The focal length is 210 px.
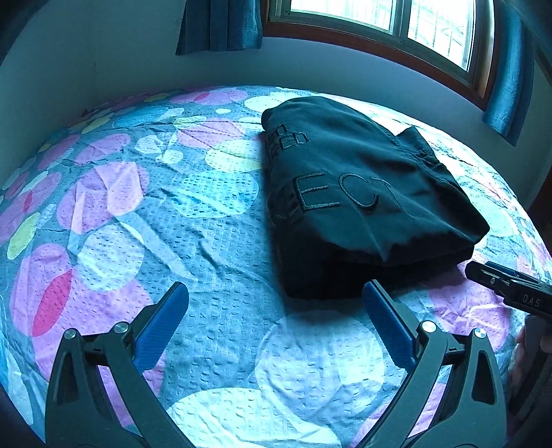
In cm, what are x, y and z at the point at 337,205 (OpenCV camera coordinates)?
(4.5, -1.3, 14.8)

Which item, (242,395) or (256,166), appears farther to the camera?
(256,166)

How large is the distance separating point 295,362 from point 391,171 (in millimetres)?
216

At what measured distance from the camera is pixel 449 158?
1.337 feet

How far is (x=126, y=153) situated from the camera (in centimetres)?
29.5

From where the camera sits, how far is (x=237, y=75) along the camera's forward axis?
0.68 metres

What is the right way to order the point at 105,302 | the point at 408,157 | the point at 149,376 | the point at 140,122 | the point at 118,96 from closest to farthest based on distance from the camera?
the point at 149,376, the point at 105,302, the point at 408,157, the point at 140,122, the point at 118,96

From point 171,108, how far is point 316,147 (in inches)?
17.77

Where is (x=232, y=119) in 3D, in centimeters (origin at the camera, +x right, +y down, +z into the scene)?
(-9.0, -21.4, 39.5)

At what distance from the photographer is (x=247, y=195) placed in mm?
239

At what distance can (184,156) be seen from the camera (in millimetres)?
299

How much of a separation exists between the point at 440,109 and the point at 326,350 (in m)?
1.11

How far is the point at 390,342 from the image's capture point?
0.238 ft

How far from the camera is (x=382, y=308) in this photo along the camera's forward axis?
8.5cm

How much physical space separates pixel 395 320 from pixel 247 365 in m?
0.10

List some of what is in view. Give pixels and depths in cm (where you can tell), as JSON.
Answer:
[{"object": "wood-framed window", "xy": [396, 24]}, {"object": "black garment", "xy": [362, 193], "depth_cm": 16.1}, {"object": "patterned bedspread", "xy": [207, 248], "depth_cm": 18.3}, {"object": "pale wall", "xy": [103, 68]}]

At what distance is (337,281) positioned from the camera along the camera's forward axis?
15.1 cm

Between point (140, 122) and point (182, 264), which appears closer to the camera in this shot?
point (182, 264)
